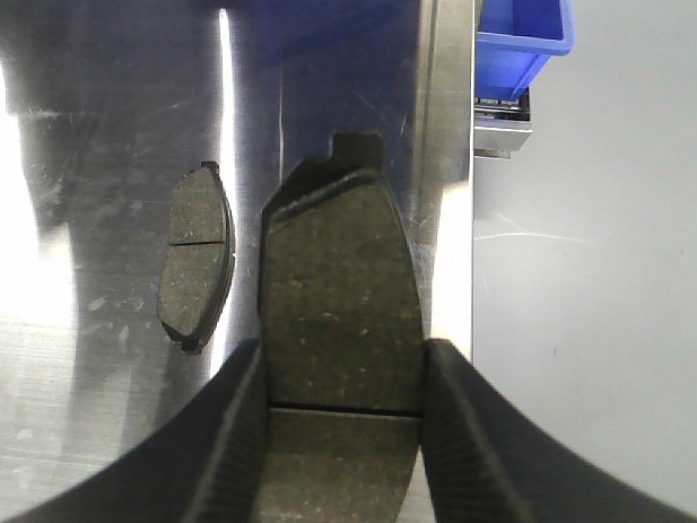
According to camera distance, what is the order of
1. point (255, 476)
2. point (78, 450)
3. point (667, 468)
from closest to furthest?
point (255, 476), point (78, 450), point (667, 468)

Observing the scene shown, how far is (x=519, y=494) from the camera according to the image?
6.5cm

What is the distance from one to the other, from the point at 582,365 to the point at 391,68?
2.796 ft

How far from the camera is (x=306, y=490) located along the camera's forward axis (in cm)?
11.9

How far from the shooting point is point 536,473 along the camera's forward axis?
0.070 metres

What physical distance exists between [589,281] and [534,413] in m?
0.276

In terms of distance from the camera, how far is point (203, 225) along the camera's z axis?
333 mm

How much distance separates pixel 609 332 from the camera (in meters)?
1.068

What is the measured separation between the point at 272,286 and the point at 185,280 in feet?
0.731

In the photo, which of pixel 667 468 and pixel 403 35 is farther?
pixel 667 468

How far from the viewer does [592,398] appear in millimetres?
1034

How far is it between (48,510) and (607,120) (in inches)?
52.05

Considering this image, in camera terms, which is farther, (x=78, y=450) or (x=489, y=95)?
(x=489, y=95)

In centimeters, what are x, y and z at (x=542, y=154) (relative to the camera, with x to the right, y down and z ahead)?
(41.1, -22.7, 118.3)

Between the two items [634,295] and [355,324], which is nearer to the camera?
[355,324]

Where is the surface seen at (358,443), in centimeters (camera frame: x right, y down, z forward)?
(0.2, 3.7, 11.7)

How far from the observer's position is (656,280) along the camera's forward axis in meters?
1.094

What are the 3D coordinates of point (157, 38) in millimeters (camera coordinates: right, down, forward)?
(-135, -158, 394)

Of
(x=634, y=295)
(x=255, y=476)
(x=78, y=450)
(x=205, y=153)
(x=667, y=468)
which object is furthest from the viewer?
(x=634, y=295)

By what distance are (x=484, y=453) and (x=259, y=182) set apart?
11.68 inches

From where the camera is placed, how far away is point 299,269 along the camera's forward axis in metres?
0.113

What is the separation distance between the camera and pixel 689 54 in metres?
1.237

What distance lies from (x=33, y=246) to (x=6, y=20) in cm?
18.8
